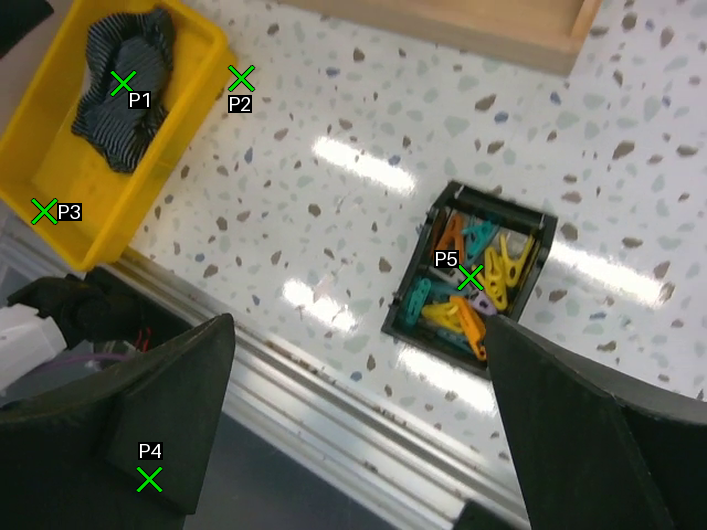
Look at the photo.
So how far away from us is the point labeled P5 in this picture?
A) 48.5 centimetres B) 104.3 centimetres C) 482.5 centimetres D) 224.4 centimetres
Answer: A)
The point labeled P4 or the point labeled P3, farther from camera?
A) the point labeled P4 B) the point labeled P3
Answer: B)
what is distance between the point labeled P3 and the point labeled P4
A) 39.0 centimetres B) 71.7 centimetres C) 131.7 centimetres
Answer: B)
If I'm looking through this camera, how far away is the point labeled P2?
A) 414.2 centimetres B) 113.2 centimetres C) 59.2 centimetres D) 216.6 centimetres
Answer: C)
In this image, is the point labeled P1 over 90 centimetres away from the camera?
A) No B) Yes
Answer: A)
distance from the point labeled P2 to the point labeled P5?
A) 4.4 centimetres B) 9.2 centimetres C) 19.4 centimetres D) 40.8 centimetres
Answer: D)
